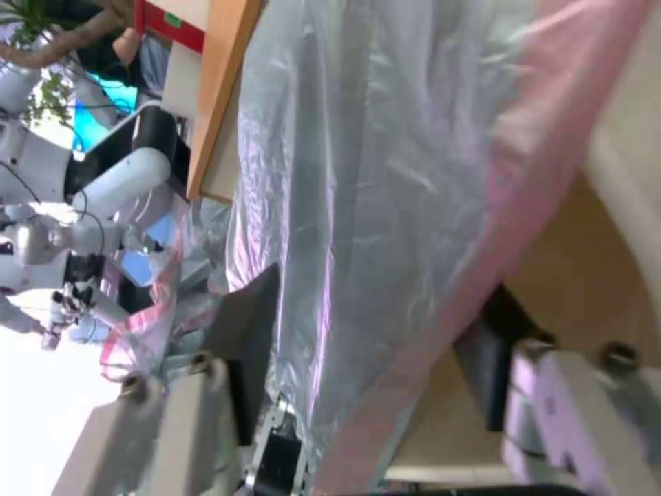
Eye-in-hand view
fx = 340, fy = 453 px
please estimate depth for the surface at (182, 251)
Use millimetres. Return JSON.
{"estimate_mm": 1189}

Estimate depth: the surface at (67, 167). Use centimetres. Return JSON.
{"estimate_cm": 140}

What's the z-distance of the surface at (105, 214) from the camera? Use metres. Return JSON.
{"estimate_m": 1.42}

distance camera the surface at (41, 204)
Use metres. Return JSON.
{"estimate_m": 1.36}

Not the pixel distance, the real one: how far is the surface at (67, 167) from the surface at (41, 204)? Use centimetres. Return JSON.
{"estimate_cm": 15}

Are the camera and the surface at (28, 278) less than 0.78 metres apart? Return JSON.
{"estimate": false}

